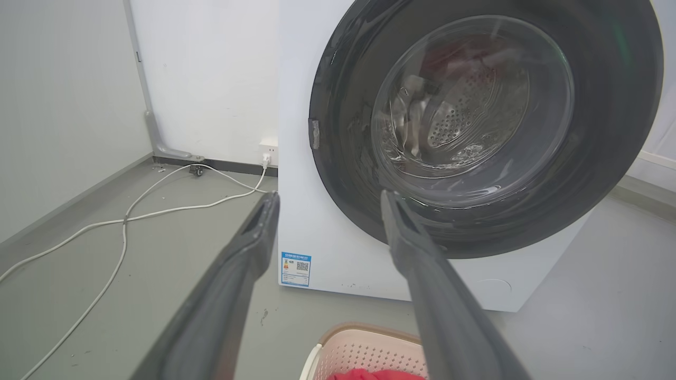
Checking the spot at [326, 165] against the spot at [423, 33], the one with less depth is the spot at [423, 33].
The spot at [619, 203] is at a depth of 1.191 metres.
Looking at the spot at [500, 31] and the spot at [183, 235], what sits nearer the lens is the spot at [500, 31].
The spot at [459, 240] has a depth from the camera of 0.477 metres.
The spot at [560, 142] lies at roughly 0.396 metres from the camera.
